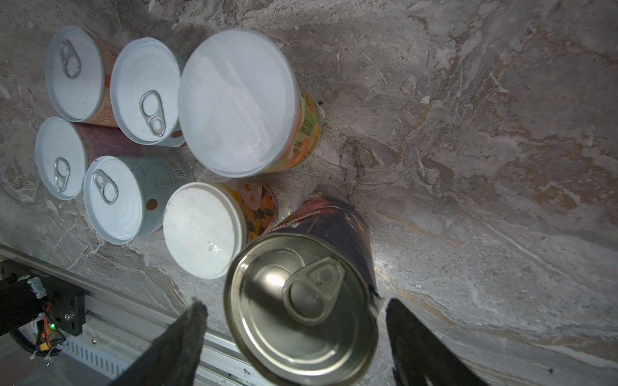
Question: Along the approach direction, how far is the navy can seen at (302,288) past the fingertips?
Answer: Roughly 6mm.

